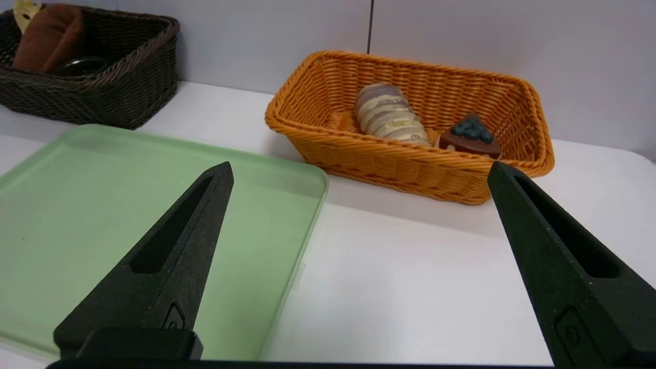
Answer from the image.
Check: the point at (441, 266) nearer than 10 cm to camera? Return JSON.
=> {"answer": false}
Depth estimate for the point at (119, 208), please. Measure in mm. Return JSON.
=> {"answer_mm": 378}
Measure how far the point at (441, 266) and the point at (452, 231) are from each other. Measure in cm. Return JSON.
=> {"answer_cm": 5.0}
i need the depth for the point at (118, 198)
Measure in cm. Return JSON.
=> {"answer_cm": 39.0}
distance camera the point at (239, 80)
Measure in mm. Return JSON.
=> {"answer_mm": 568}
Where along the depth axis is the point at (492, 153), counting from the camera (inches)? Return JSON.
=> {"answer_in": 14.5}
